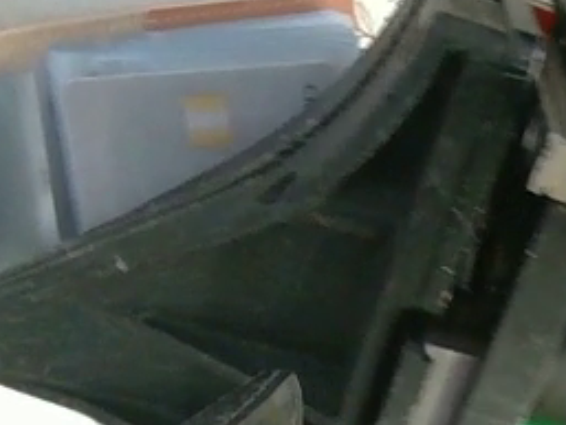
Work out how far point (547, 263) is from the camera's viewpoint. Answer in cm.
13.9 centimeters
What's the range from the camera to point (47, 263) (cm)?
18.6 centimeters
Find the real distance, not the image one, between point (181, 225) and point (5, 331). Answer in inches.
1.7 inches
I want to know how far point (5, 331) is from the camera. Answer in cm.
19.0 centimeters
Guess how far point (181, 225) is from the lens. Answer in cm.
17.3 centimeters
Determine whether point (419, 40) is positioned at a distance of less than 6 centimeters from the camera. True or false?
false
